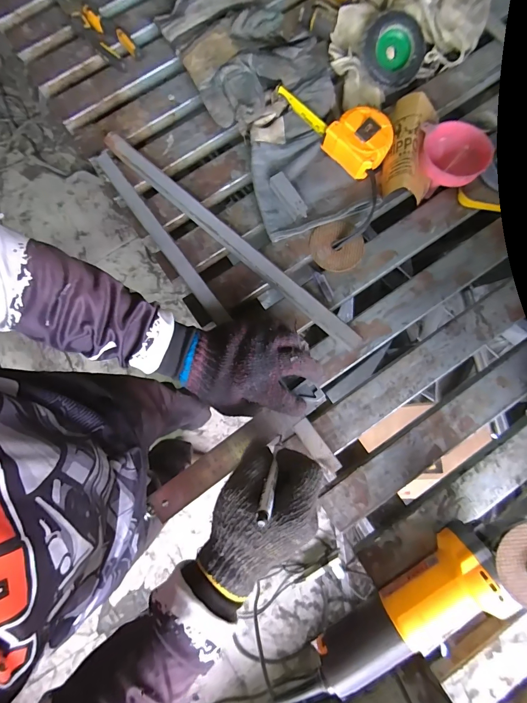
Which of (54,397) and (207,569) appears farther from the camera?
(54,397)

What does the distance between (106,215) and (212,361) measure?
130.0cm

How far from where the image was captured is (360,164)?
0.450m

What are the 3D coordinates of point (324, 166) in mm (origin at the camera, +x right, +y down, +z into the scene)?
(86, -260, 477)

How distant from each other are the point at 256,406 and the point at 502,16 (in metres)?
0.677

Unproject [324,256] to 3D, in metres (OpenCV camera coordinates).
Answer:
(0.082, -0.129, 0.460)

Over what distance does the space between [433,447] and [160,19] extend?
0.726 metres

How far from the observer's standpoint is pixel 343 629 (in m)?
0.365

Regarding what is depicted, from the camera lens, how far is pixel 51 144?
4.671 ft

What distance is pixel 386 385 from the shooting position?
1.402 ft

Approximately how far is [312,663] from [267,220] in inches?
53.76

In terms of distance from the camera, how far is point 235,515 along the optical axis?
0.985 ft

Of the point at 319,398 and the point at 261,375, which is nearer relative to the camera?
the point at 261,375

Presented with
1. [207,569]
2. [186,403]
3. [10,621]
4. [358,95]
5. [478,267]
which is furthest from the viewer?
[186,403]

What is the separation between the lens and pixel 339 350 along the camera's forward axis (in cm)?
43.8

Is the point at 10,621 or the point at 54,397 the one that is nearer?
the point at 10,621

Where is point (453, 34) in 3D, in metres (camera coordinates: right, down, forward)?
(0.272, -0.455, 0.487)

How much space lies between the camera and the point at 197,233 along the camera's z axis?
470mm

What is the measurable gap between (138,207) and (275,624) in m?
1.309

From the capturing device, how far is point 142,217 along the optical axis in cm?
46.6

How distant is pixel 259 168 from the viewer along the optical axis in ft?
1.529

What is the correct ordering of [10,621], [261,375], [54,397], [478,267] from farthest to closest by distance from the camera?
[478,267]
[54,397]
[261,375]
[10,621]

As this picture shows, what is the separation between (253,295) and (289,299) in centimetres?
5.8
